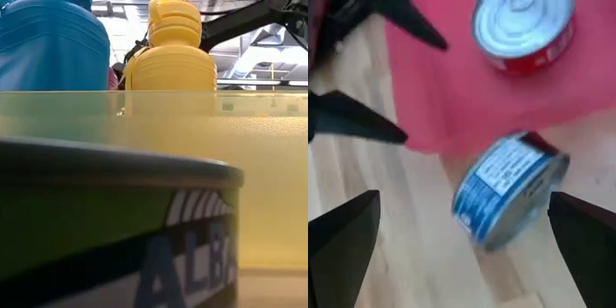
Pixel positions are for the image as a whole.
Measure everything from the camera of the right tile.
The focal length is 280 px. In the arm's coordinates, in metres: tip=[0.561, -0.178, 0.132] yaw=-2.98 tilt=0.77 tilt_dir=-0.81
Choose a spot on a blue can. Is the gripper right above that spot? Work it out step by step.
Blue can: at (507, 188)
Spot straight below the gripper: (503, 209)
Error right in the picture ≈ 0.004 m
Error up in the picture ≈ 0.011 m
Picture right, in the arm's axes = (cos(yaw), sin(yaw)) = (cos(-2.98), sin(-2.98)) = (-0.987, -0.161)
Picture up, in the arm's axes = (-sin(yaw), cos(yaw)) = (0.161, -0.987)
Move = error right * picture right + error up * picture up = 0.004 * (-0.987, -0.161) + 0.011 * (0.161, -0.987) = (-0.002, -0.012) m
Goal = tip + move = (0.561, -0.178) + (-0.002, -0.012) = (0.559, -0.190) m
Length of the move = sqrt((-0.002)^2 + (-0.012)^2) = 0.012 m
Lined up (within 0.02 m)? 0.012 < 0.02, so yes
